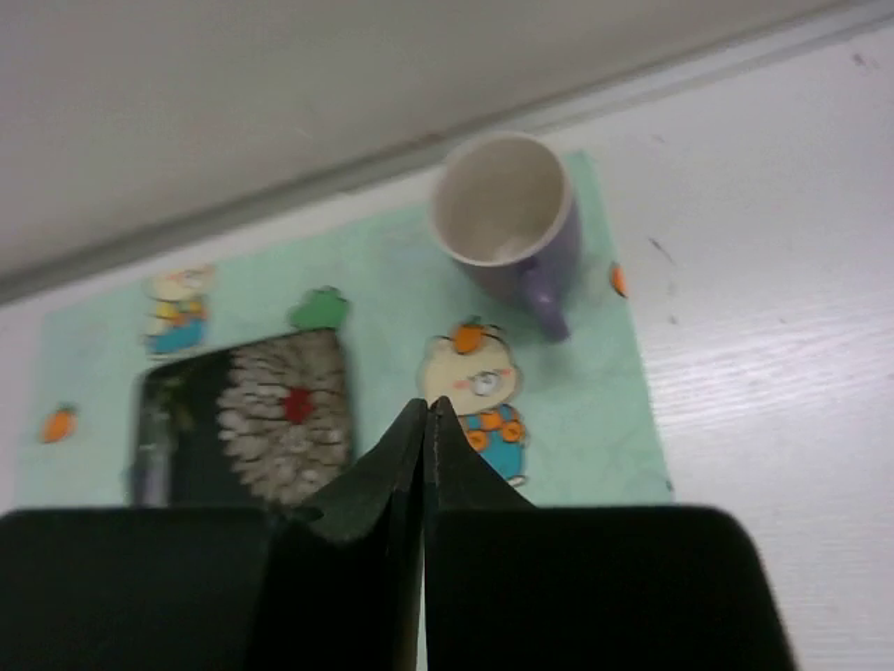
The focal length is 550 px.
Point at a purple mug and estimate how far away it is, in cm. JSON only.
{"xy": [504, 208], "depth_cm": 35.6}
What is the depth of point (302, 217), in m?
0.484
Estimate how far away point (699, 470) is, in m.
0.317
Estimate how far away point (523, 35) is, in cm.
39.6
